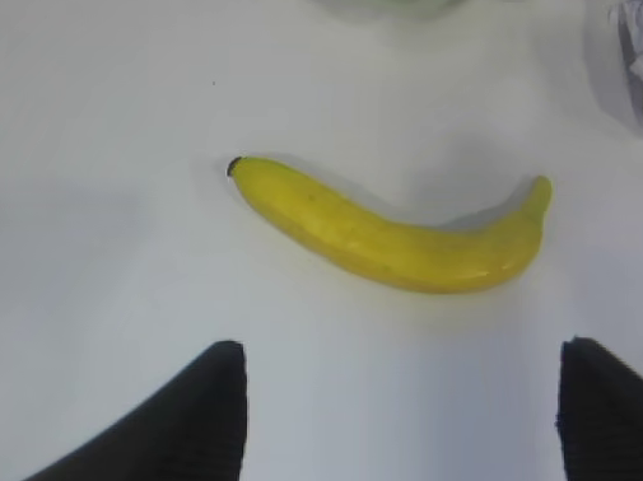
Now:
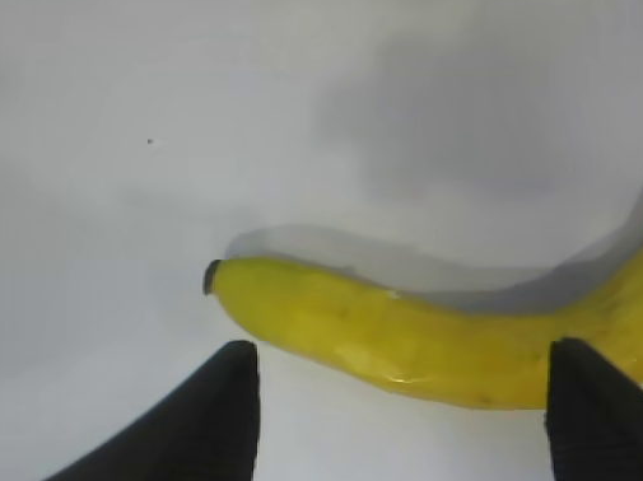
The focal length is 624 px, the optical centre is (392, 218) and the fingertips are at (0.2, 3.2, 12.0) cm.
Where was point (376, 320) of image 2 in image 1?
[330, 205]
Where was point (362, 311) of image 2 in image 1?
[323, 200]
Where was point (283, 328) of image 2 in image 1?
[271, 199]
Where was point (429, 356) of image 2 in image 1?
[358, 234]
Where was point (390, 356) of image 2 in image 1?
[335, 228]
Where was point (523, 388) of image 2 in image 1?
[408, 265]
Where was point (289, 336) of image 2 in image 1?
[274, 205]
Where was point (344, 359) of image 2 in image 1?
[306, 222]
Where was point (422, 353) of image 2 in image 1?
[354, 231]
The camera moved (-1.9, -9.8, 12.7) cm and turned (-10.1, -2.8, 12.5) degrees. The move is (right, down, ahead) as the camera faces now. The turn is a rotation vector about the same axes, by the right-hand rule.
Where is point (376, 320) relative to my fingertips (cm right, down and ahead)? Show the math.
Same point in image 1: (330, 205)
Lens distortion: small
With the camera's turn undone = (330, 205) rotated by (10.1, 2.8, -12.5) degrees = (346, 105)
Shift in y = 105 - 320 = -215 px
Pixels from centre = 105 - 218 = -113 px
Depth = (focal length * move down - pixels from centre * move ahead) / shift = (624 * (-9.8) - (-113) * 12.7) / (-215) = (-6115.2 - (-1435.1)) / (-215) = -4680.1 / (-215) = 21.8 cm
Right of the camera = (x - centre x) * depth / focal length = (376 - 392) * 21.8 / 624 = -0.6 cm
Down from the camera = (y - centre y) * depth / focal length = (320 - 218) * 21.8 / 624 = 3.6 cm
From the fingertips = (right, down, depth) - fingertips = (-0.6, 3.6, 21.8) - (0.2, 3.2, 12.0) = (-0.8, 0.4, 9.8) cm
Between the fingers? no
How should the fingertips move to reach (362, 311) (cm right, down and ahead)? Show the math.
Same point in image 1: (323, 200)
Lens distortion: small
With the camera's turn undone = (323, 200) rotated by (10.1, 2.8, -12.5) degrees = (338, 102)
Shift in y = 102 - 311 = -209 px
Pixels from centre = 102 - 218 = -116 px
Depth = (focal length * move down - pixels from centre * move ahead) / shift = (624 * (-9.8) - (-116) * 12.7) / (-209) = (-6115.2 - (-1473.2)) / (-209) = -4642 / (-209) = 22.2 cm
Right of the camera = (x - centre x) * depth / focal length = (362 - 392) * 22.2 / 624 = -1.1 cm
Down from the camera = (y - centre y) * depth / focal length = (311 - 218) * 22.2 / 624 = 3.3 cm
From the fingertips = (right, down, depth) - fingertips = (-1.1, 3.3, 22.2) - (0.2, 3.2, 12.0) = (-1.3, 0.1, 10.2) cm
Between the fingers? no
